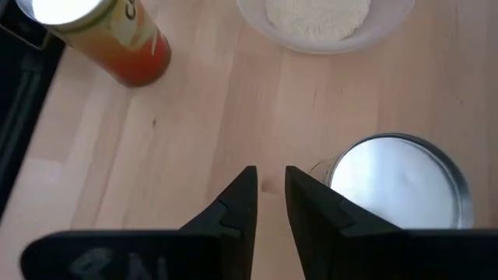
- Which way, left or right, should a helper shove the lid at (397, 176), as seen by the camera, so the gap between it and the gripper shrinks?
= left
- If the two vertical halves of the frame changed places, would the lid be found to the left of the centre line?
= yes
